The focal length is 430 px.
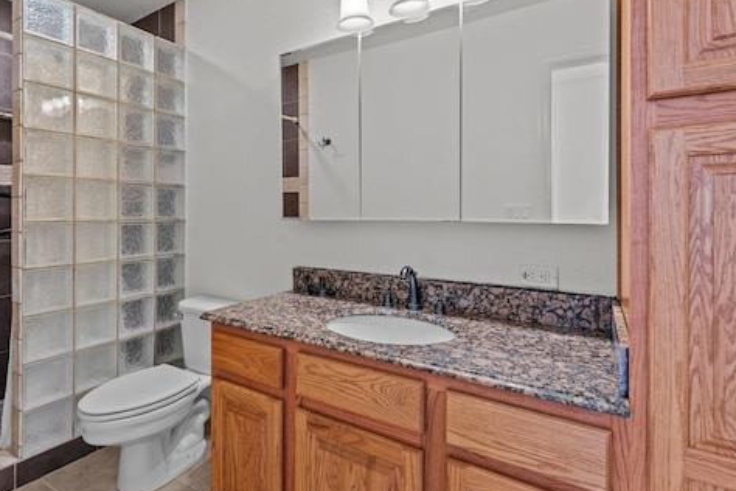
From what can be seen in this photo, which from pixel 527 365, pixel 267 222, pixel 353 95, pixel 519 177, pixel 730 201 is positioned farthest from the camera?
pixel 267 222

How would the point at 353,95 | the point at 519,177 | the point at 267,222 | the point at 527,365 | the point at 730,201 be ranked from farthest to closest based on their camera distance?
the point at 267,222, the point at 353,95, the point at 519,177, the point at 527,365, the point at 730,201

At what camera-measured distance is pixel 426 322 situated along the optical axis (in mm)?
1516

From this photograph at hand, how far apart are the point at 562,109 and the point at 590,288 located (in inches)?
22.7

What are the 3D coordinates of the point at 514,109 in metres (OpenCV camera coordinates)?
(0.49, -0.47, 1.51)

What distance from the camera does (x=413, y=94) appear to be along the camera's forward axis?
1684 millimetres

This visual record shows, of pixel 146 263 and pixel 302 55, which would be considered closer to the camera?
pixel 302 55

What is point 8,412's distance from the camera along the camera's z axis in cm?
185

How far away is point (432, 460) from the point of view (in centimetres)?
113

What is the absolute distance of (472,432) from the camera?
1070 millimetres

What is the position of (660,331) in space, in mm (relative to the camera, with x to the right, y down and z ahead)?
(533, 155, 866)

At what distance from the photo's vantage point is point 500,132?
1.54 meters

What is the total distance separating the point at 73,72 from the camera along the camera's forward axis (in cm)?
185

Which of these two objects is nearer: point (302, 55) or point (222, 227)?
point (302, 55)

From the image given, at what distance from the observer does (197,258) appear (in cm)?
243

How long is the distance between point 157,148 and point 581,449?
7.53 feet

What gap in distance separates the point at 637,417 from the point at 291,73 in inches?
70.3

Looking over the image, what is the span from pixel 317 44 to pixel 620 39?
1.15 m

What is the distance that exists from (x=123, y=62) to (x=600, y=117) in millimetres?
2147

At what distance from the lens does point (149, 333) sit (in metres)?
2.31

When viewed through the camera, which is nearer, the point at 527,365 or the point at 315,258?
the point at 527,365

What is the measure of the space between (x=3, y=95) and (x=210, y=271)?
5.35 feet

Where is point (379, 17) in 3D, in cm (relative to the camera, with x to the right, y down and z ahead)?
(4, -94, 176)
